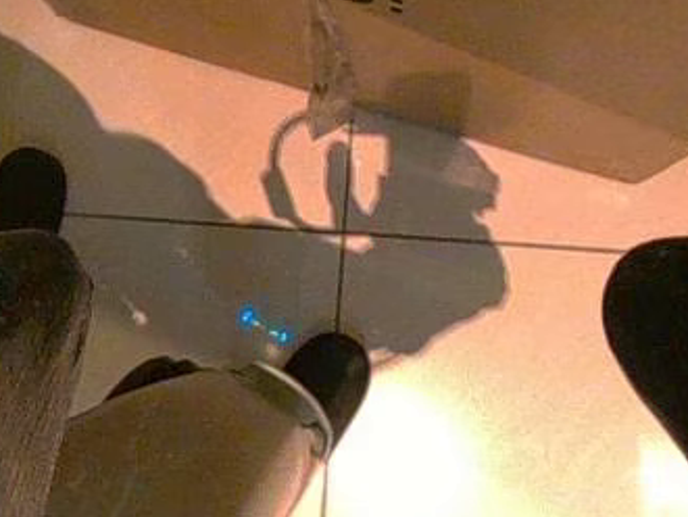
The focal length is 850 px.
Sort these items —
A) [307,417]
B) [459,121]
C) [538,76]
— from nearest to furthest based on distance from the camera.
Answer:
[307,417] < [538,76] < [459,121]

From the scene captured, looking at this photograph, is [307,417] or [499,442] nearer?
[307,417]

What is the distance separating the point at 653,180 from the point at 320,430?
1.089 ft

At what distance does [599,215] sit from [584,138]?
8.7 cm

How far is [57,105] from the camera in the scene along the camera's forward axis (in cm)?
64.3

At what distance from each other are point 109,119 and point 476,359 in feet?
1.07

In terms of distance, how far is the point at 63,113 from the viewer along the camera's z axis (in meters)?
0.64

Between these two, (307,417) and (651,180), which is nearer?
(307,417)

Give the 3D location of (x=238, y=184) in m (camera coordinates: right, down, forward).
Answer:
(-0.078, -0.055, 0.619)

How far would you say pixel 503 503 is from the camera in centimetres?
60.3

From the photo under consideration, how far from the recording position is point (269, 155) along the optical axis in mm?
617

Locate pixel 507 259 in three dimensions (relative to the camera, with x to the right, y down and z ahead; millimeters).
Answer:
(114, 0, 596)

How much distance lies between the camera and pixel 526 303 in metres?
0.59

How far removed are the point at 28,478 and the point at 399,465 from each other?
0.55 meters

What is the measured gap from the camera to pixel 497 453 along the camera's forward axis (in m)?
0.60

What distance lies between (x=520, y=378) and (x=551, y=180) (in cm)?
14.0

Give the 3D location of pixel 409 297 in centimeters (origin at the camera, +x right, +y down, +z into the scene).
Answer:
(4.6, 2.7, 60.6)

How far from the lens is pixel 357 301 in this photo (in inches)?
24.07

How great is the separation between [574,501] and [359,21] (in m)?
0.37

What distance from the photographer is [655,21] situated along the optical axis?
1.057 feet

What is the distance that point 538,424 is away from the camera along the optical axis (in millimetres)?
597

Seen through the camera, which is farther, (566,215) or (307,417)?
(566,215)

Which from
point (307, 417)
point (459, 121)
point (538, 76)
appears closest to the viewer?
point (307, 417)
